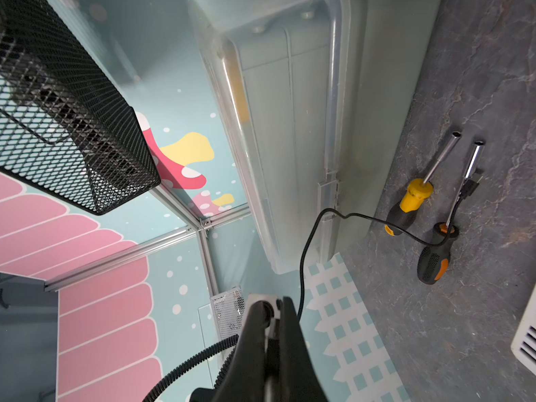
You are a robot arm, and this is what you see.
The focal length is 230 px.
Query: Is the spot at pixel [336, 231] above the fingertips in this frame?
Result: Yes.
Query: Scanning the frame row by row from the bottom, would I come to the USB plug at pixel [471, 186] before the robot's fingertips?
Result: No.
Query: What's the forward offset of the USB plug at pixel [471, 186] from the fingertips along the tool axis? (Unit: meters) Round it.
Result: Still 0.15 m.
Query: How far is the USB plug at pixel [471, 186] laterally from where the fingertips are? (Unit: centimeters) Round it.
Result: 21 cm to the right, approximately.
